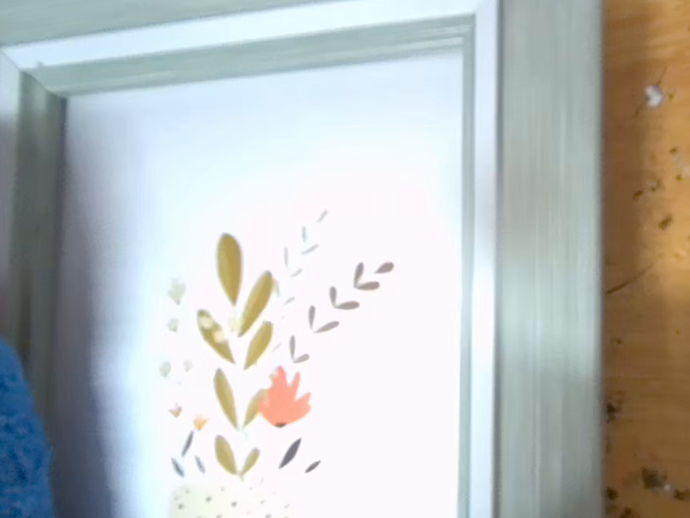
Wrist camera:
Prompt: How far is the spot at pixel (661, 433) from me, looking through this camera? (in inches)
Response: Roughly 3.3 in.

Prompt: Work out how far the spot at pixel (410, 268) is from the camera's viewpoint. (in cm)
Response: 10.6 cm from the camera.

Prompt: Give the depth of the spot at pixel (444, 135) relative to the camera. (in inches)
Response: The spot at pixel (444, 135) sits about 4.2 in away.

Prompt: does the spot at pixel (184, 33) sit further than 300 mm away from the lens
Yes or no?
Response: no

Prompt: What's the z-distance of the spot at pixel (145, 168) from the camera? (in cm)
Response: It's about 13.6 cm away.

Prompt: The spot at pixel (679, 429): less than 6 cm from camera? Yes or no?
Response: no

